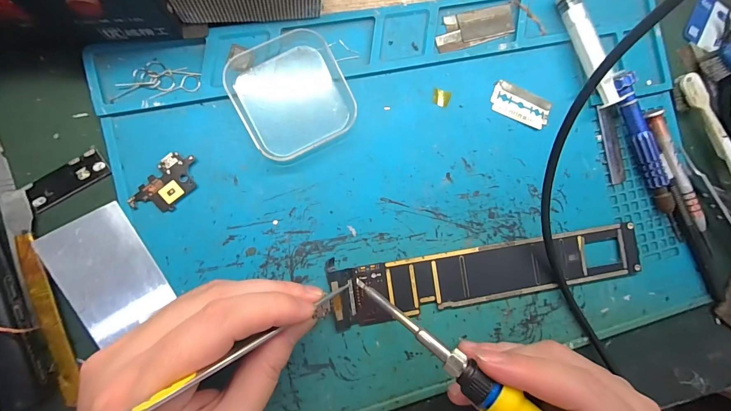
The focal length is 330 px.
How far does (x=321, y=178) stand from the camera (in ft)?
0.676

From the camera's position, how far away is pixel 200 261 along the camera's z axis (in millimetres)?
192

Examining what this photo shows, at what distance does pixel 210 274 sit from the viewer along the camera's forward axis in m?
0.193

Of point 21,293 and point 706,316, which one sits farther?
point 706,316

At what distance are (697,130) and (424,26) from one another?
21.9 cm

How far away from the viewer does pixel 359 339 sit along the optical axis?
0.206 meters

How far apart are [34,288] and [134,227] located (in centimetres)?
5.8

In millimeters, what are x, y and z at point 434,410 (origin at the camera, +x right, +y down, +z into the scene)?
(44, 131, 211)

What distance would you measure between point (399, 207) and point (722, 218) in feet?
0.789

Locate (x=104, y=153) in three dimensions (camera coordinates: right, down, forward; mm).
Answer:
(-149, -29, 188)

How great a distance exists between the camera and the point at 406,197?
21.3 cm

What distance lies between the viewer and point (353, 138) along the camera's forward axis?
21.0 centimetres

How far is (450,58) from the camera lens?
0.710 feet

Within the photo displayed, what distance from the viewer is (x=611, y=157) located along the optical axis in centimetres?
23.6

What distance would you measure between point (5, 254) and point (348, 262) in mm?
182

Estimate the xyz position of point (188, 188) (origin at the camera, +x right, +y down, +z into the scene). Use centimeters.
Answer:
(-10.3, -1.0, 19.1)

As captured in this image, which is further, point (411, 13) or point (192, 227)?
point (411, 13)

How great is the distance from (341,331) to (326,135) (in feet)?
0.398

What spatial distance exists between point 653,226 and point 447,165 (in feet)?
0.532

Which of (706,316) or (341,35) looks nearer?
(341,35)

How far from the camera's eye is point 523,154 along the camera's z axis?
227 mm
